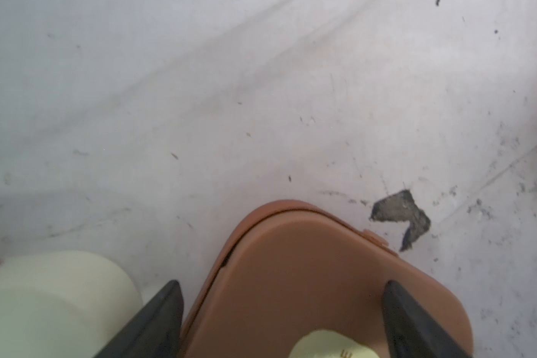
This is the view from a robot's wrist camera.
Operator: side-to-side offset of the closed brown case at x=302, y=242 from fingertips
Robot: Right: 0.5 centimeters.
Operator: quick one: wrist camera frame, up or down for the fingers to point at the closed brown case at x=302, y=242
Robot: Up.
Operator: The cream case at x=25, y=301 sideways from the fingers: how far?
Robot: Left: 7.6 centimeters.
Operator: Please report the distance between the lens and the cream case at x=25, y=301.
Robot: 7.5 centimeters.
